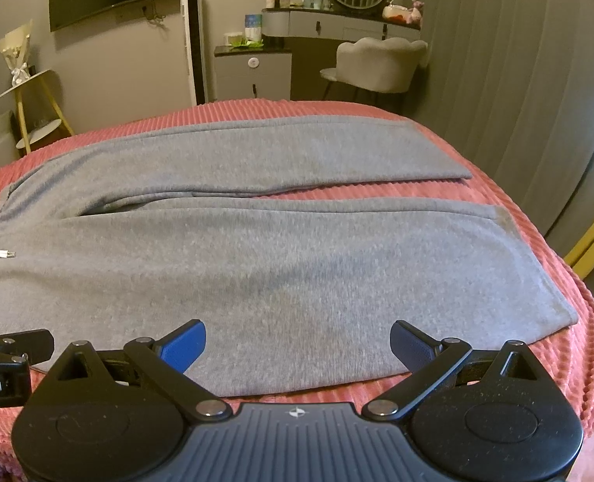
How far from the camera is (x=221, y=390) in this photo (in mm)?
198

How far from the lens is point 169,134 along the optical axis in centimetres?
41.9

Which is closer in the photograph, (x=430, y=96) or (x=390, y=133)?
(x=390, y=133)

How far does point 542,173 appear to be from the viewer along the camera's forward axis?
79.0 cm

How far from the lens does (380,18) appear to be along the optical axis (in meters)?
1.280

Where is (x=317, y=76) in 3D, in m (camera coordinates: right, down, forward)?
(0.108, -0.909, 1.420)

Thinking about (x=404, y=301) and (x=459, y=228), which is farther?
(x=459, y=228)

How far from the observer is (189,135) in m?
0.415

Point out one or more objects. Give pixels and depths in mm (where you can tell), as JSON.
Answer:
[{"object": "grey curtain", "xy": [527, 87]}, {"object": "grey cabinet", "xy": [253, 68], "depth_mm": 1305}, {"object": "gold shelf stand", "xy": [21, 119]}, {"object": "padded chair", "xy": [375, 64], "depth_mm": 1179}]

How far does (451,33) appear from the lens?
3.432ft

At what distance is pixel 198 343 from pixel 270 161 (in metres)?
0.310

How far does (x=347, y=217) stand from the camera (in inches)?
12.71

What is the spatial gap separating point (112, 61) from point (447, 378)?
2102 millimetres

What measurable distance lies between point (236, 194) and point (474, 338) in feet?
0.998

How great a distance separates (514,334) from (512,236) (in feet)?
0.460

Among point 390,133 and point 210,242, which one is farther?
point 390,133

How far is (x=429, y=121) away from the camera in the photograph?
4.660ft

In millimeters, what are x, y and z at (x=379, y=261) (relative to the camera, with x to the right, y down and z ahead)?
(83, 20, 284)
